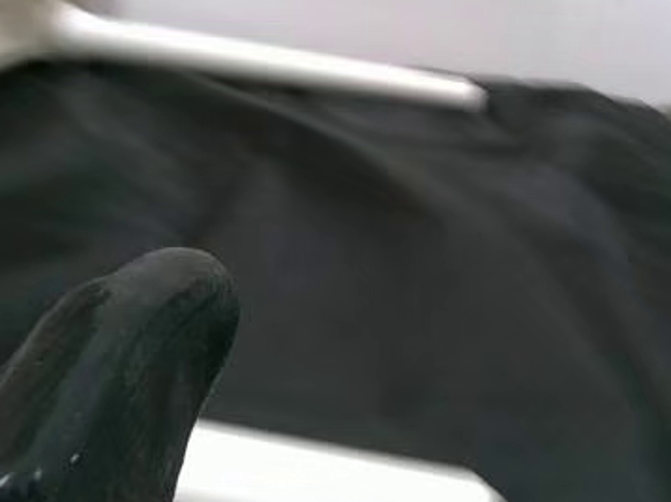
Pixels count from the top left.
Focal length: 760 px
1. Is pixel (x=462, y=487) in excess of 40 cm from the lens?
no
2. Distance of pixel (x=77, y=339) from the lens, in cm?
7.3 cm
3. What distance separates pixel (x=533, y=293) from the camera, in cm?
35.4 cm
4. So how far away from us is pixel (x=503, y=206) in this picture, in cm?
41.7 cm
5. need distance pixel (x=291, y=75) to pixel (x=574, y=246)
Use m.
0.314 m
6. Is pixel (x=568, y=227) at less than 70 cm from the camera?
yes
